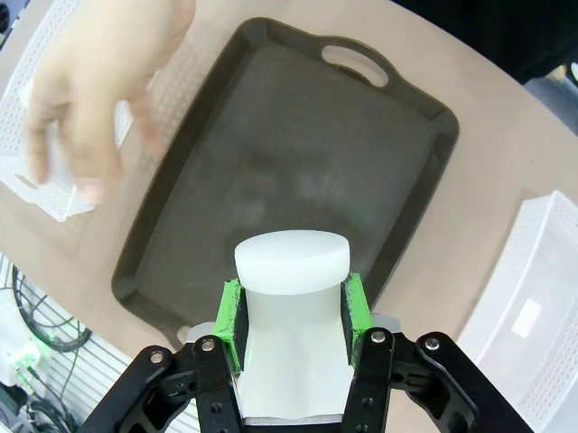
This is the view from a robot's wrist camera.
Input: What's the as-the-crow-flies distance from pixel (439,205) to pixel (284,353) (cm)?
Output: ~30.3 cm
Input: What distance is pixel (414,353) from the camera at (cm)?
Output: ~9.7 cm
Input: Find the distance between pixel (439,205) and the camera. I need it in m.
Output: ~0.363 m
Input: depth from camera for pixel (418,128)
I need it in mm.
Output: ~356 mm
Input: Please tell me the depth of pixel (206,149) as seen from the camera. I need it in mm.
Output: ~365 mm
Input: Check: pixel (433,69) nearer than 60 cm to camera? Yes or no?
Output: Yes
